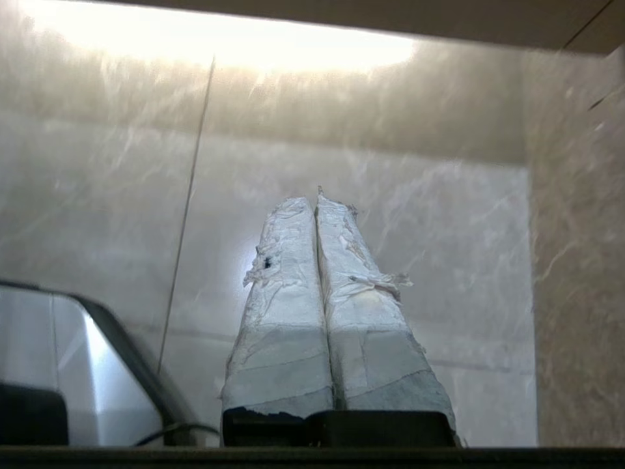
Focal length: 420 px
Question: Which sits in front relative to the camera, the spot at (447,197) or the spot at (600,425)?
Answer: the spot at (600,425)

Question: What is the direct line distance between the spot at (563,65) and the spot at (413,256)? Round it.
Answer: 38 centimetres

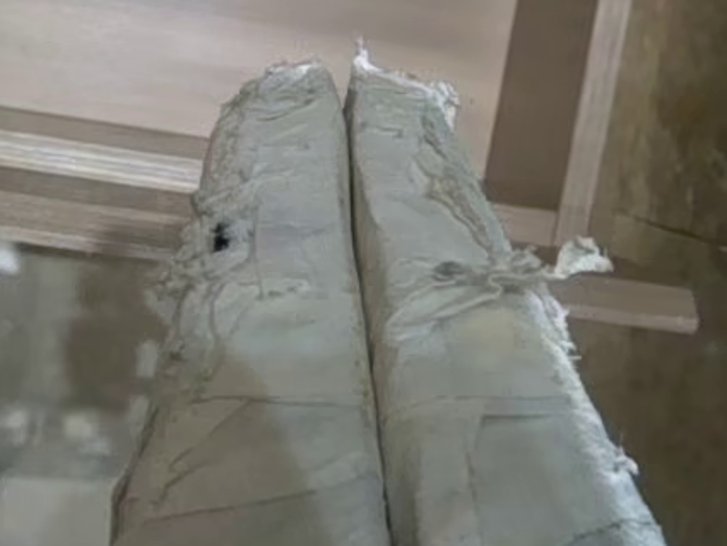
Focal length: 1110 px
Question: Which sits in front relative to the camera, the spot at (691,24) or the spot at (127,199)?
Answer: the spot at (127,199)

Question: What is the direct line distance between the spot at (67,173) and the spot at (705,341)? Round it.
Answer: 39 centimetres

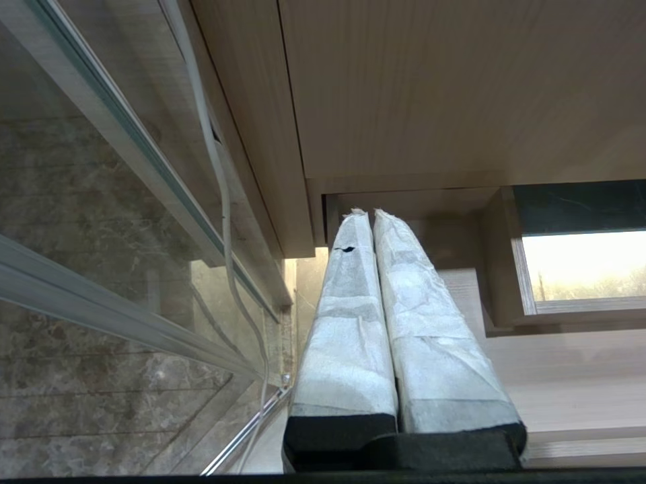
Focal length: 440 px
Question: Which sits in front relative to the camera, the spot at (466,76) or the spot at (243,417)?
Answer: the spot at (466,76)

Question: What is the direct line distance between the spot at (180,333) and the spot at (466,76)? Round it.
Answer: 32 centimetres

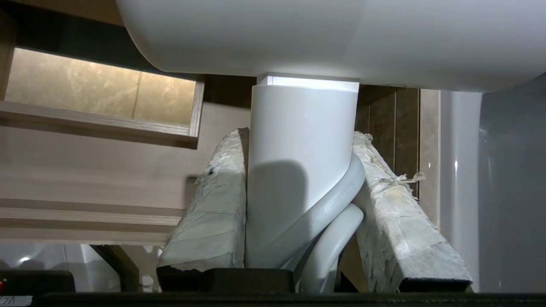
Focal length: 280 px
Question: Which sits in front relative to the camera, the spot at (56,29) or the spot at (93,229)?
Answer: the spot at (93,229)

Question: What is the direct line distance between the spot at (56,29) and the spot at (149,175)? Round it.
Answer: 42 centimetres

